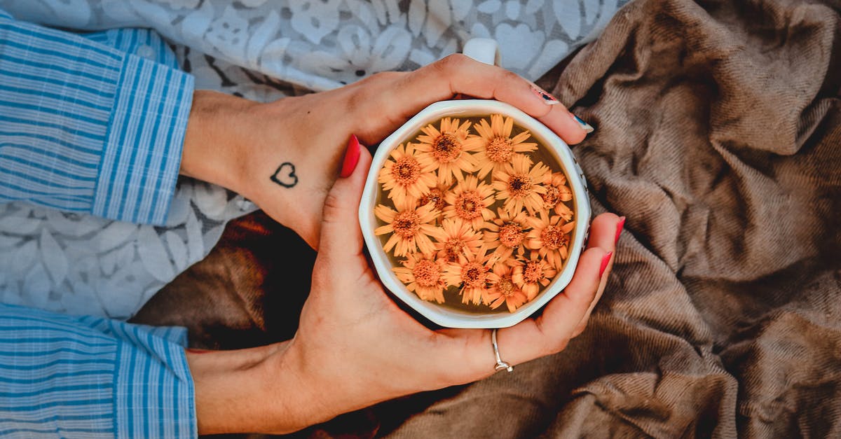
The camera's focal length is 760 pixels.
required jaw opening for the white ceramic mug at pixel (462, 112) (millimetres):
92
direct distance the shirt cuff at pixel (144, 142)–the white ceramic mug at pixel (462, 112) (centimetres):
17.9
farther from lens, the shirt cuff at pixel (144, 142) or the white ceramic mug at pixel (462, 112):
shirt cuff
